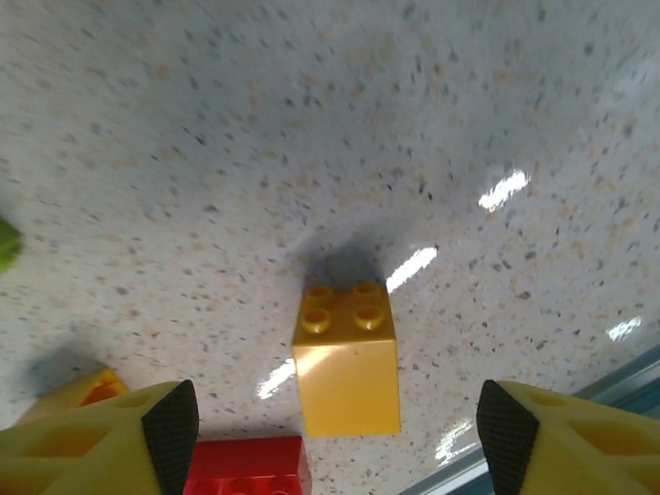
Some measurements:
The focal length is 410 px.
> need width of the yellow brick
3.1 cm.
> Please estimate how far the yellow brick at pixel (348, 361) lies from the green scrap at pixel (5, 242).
12.7 cm.
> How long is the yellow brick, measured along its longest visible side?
4.9 cm.
